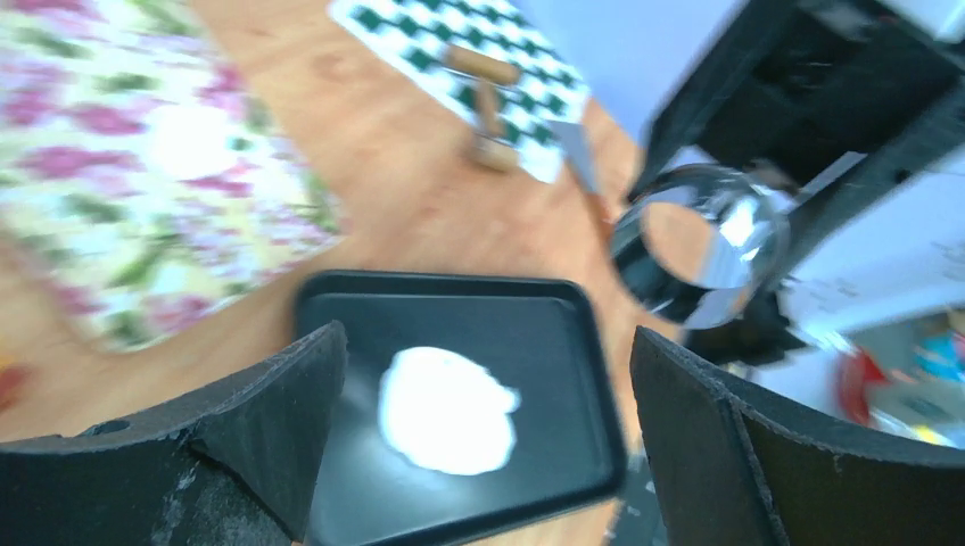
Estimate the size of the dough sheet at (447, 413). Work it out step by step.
True size ≈ 10.8 cm
Edges: (434, 469), (462, 356)
Size in pixels = √((462 - 434)² + (469 - 356)²) = 116 px
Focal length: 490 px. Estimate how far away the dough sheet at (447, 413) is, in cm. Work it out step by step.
Distance = focal length × true size / size in pixels = 490 × 10.8 / 116 = 45.6 cm
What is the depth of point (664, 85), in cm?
79.0
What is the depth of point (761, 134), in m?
0.261
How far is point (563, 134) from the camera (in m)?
0.712
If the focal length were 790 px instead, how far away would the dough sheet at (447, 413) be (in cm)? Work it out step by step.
Distance = focal length × true size / size in pixels = 790 × 10.8 / 116 = 73.6 cm
